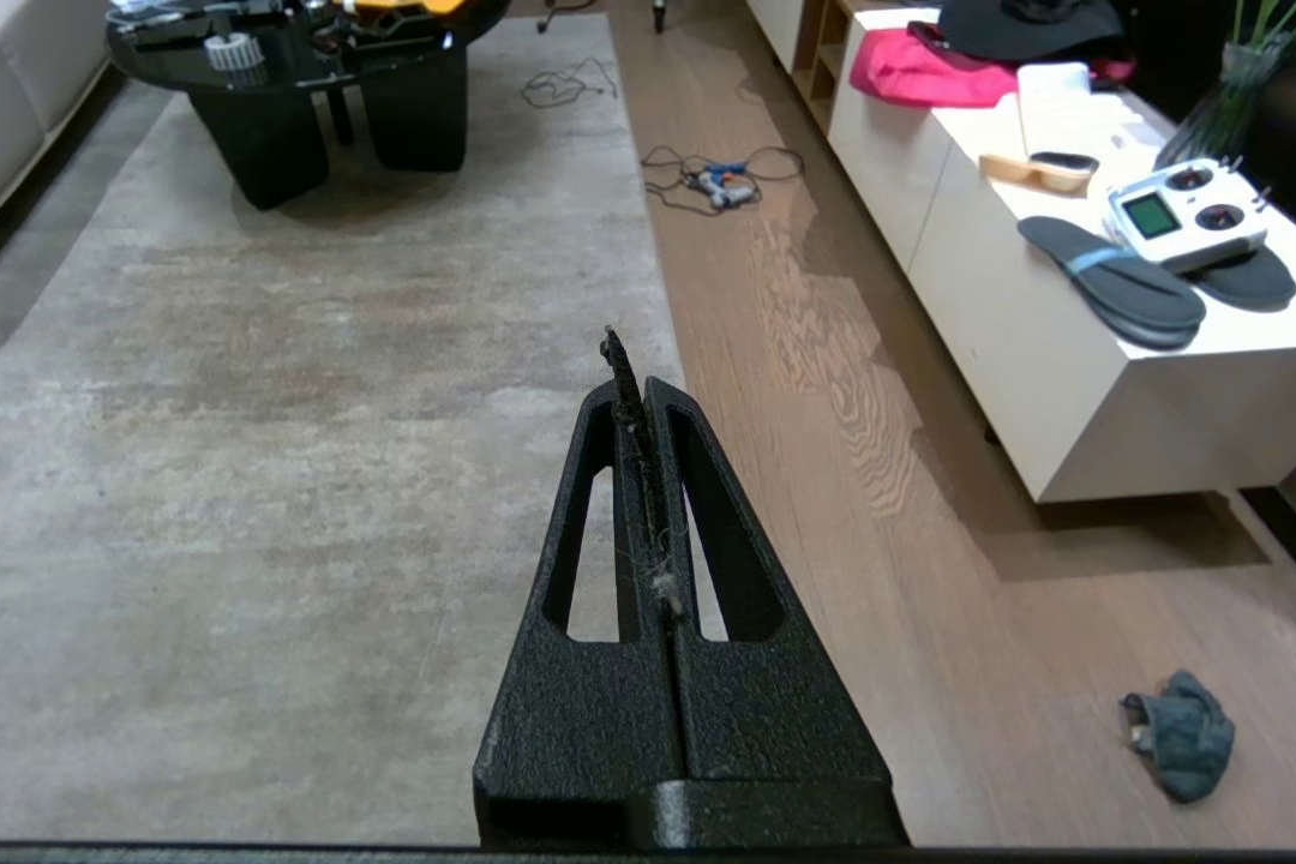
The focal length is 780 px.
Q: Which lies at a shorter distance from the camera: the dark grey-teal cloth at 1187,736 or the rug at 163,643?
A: The dark grey-teal cloth.
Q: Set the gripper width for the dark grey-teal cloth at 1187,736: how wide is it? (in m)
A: 0.113 meters.
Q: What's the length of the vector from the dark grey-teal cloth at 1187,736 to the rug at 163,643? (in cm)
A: 141.9 centimeters.
